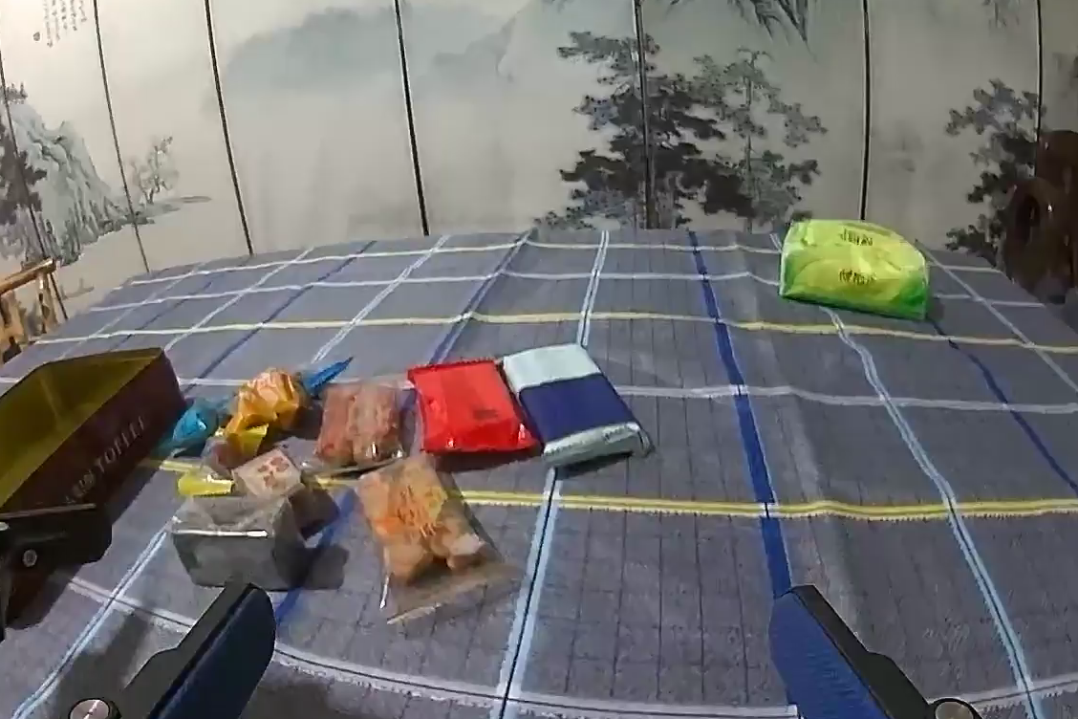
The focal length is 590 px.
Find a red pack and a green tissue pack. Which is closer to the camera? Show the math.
Red pack: pixel (471, 412), depth ~ 33.2 cm
Green tissue pack: pixel (859, 266), depth ~ 42.7 cm
Comparison: 33.2 < 42.7
Answer: red pack
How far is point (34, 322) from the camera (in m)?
1.691
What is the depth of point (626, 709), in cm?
18.2
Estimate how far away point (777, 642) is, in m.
0.101
